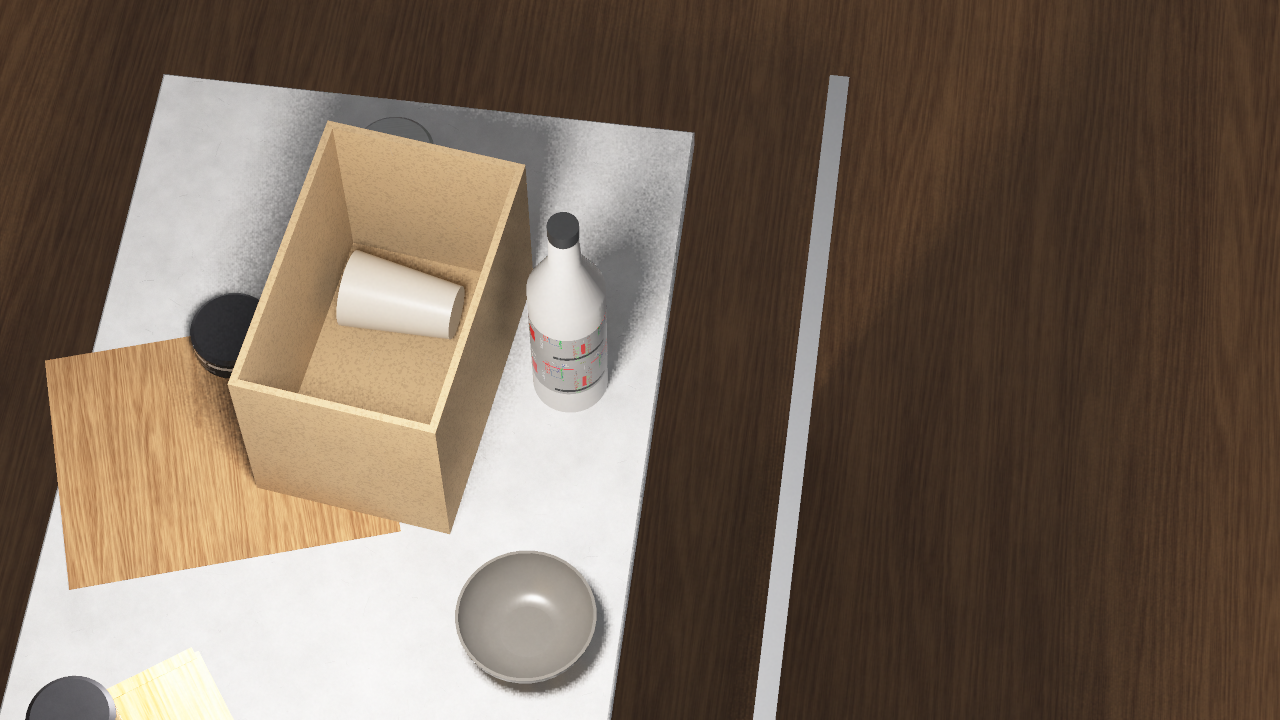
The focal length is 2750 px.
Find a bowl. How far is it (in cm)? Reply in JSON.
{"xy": [525, 616], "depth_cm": 266.4}
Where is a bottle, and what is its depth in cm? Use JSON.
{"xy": [567, 322], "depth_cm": 261.0}
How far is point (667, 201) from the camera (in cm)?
289.2
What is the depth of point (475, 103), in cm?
379.6
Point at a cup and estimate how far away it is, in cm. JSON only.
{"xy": [397, 299], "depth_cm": 275.2}
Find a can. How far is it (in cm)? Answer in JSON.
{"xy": [222, 331], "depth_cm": 277.7}
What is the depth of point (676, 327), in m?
3.63
